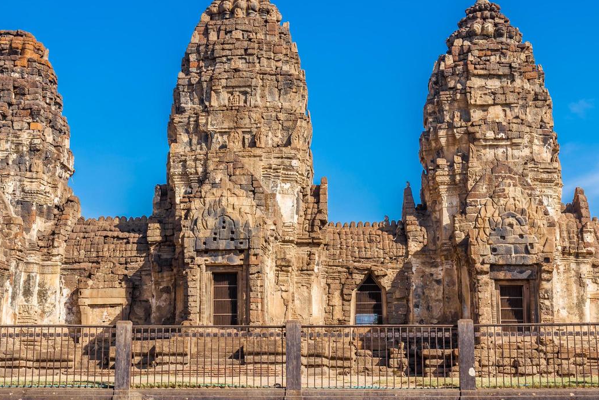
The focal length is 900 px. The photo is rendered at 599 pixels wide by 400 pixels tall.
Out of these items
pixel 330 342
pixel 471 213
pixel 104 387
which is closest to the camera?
pixel 104 387

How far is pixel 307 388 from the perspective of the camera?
1567 centimetres

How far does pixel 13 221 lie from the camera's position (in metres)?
26.2

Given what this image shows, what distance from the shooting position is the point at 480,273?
79.7 ft

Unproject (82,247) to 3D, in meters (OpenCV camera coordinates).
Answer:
(-6.62, 1.46, 27.22)

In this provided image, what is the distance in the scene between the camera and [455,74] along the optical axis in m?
28.0

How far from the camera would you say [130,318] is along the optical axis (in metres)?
26.8

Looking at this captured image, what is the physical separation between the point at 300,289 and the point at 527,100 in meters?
8.90

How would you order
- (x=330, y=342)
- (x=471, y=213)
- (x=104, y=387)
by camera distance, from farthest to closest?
(x=471, y=213), (x=330, y=342), (x=104, y=387)

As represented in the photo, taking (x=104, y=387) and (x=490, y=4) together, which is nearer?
(x=104, y=387)

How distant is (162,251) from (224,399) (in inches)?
461

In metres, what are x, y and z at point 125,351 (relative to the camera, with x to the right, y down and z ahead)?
(-3.13, 2.71, 16.07)

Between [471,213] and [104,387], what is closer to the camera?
[104,387]

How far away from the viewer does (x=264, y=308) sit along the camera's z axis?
936 inches

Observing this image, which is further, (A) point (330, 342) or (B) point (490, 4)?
(B) point (490, 4)

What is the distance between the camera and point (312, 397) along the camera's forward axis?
15.4 metres

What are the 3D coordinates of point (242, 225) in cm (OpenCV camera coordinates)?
(-152, 67, 2409)

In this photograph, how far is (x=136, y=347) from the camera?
22198 millimetres

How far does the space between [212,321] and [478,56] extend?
1164 cm

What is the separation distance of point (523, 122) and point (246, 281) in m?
9.76

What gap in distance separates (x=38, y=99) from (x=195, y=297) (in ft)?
29.7

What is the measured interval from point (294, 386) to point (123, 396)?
2.96 meters

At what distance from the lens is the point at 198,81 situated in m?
27.9
